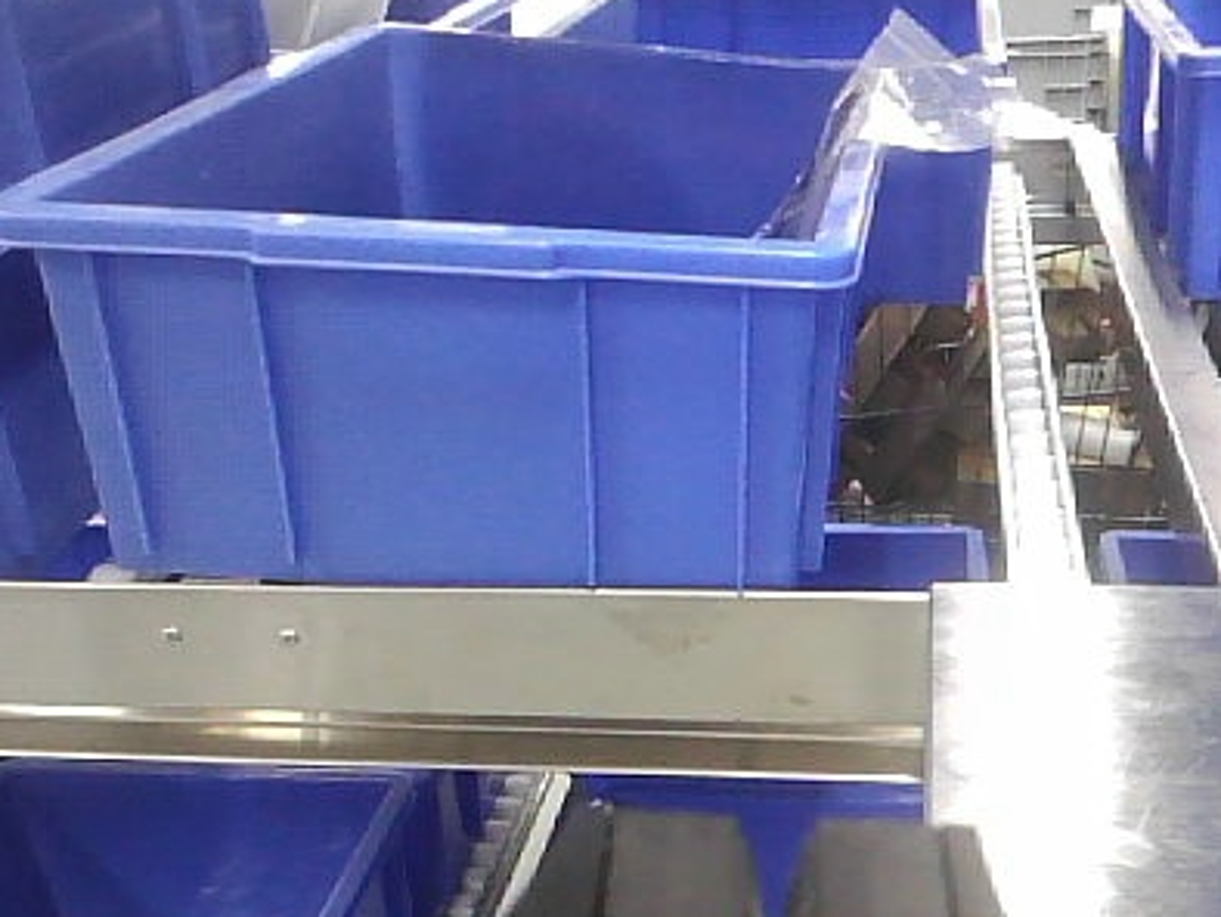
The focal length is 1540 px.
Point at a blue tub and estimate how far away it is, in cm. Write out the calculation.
Location: (432, 305)
Edges: (50, 290), (849, 323)
Apparent size = √((849 − 50)² + (323 − 290)²) = 800 px
True size ≈ 31.3 cm
Distance from the camera = focal length × true size ÷ apparent size = 1540 × 31.3 ÷ 800 = 60.3 cm
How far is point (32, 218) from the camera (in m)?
0.58
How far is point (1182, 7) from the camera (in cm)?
130.7
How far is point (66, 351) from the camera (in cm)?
62.1
